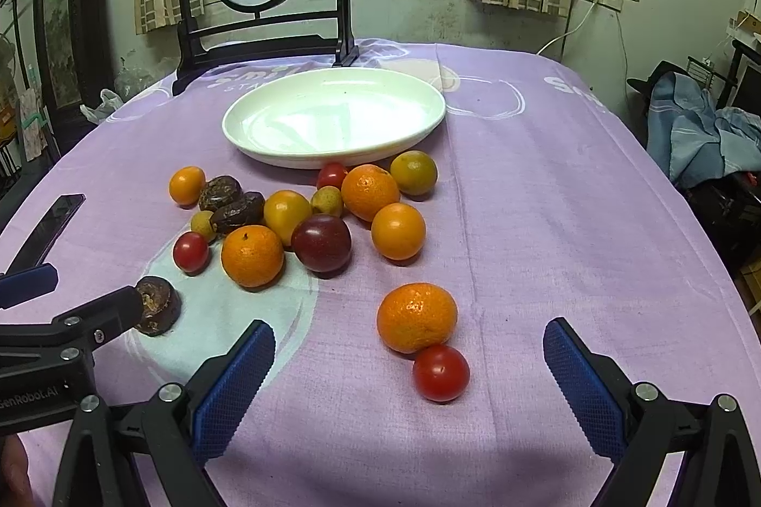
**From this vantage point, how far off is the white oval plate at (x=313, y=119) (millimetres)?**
380mm

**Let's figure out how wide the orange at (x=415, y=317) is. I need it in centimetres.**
4.3cm

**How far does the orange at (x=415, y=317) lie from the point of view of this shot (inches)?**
6.4in

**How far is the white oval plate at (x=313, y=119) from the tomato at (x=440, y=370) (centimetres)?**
33.3cm

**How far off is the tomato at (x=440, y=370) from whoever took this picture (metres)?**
0.150m

